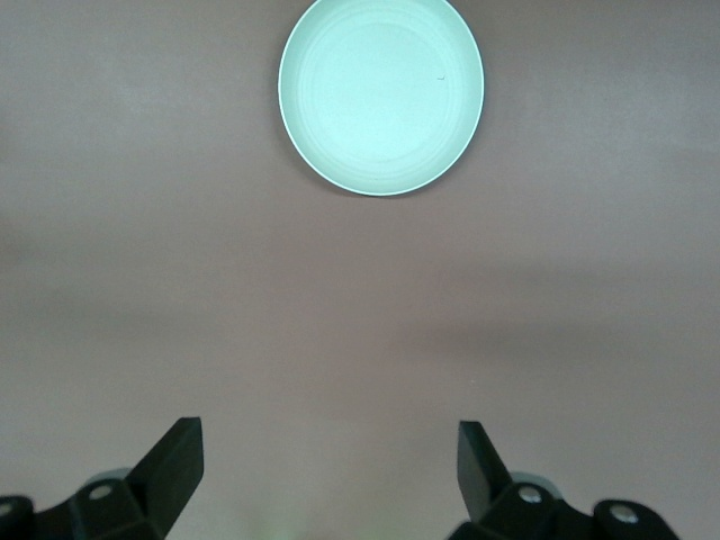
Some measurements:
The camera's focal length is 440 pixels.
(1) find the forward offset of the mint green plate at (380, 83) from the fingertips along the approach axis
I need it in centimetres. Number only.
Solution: 36.1
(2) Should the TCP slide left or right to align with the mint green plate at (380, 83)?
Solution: right
